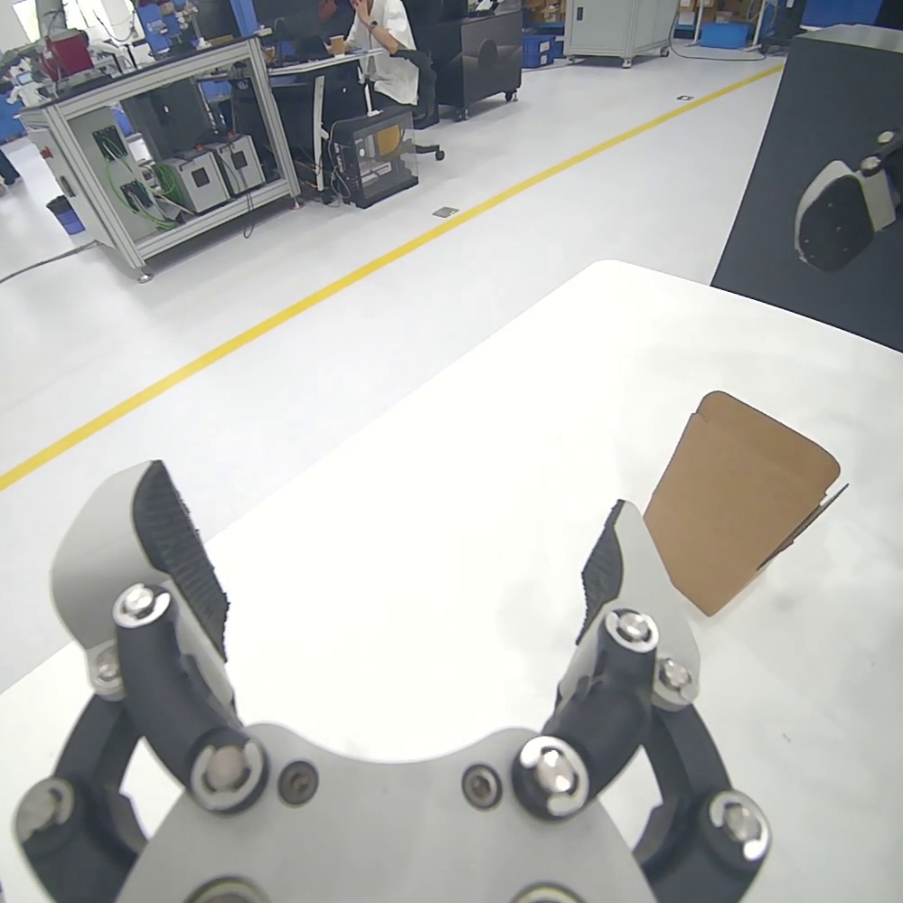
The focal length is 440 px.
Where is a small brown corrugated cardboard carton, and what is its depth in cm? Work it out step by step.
Location: (743, 485)
Edge pixels: (678, 445), (782, 550)
Span in pixels = √((782 - 678)² + (550 - 445)²) = 148 px
Real span ≈ 8.6 cm
Depth = focal length × real span / span in pixels = 440 × 8.6 / 148 = 25.6 cm
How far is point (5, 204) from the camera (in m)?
4.56
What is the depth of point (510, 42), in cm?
337.0
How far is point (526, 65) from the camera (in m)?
4.58
